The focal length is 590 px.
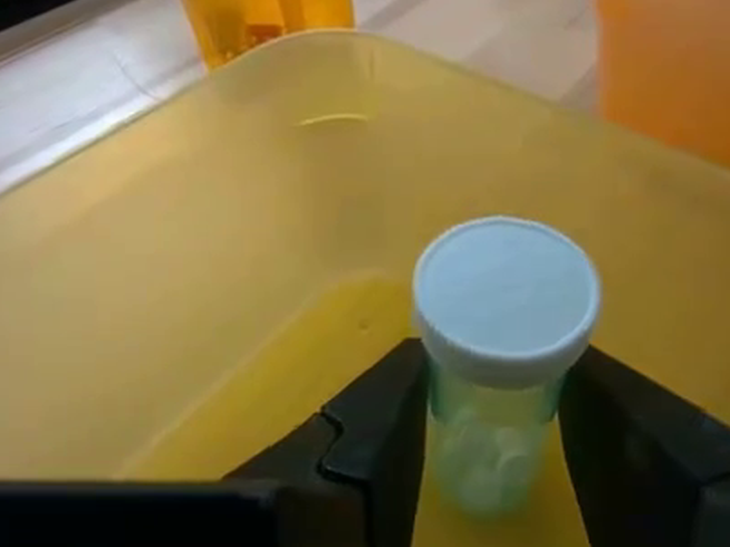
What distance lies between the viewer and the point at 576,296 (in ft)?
0.268

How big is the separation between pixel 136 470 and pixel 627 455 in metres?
0.111

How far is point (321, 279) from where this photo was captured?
17.3 cm

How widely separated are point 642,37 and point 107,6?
0.259 m

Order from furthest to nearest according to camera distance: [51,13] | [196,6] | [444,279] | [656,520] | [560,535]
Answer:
[51,13] → [196,6] → [560,535] → [444,279] → [656,520]

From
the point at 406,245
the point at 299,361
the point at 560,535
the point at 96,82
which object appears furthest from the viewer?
the point at 96,82

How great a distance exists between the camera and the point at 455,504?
0.404 ft

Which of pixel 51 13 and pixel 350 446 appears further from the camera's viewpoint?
pixel 51 13

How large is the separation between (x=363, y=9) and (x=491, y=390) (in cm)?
24.6

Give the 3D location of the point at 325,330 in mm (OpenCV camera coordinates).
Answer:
(-10, 15, 161)

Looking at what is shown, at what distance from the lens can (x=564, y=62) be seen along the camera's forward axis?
9.42 inches

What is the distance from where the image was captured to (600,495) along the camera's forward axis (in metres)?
0.080

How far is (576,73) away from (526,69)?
2.1 centimetres

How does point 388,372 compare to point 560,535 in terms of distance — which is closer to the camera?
point 388,372

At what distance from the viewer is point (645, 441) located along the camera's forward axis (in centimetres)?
6.6

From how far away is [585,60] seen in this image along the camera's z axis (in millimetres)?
239

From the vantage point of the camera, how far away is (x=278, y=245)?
0.179m

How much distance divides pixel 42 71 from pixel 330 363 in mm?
200

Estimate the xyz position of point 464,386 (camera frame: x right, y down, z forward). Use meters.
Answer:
(0.015, 0.017, 0.085)

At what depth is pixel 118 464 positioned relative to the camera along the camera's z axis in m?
0.142

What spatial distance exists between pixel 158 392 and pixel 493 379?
100 millimetres

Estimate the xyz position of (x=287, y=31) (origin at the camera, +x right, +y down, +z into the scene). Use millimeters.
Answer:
(-26, -83, 205)

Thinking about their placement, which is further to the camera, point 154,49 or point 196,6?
point 154,49
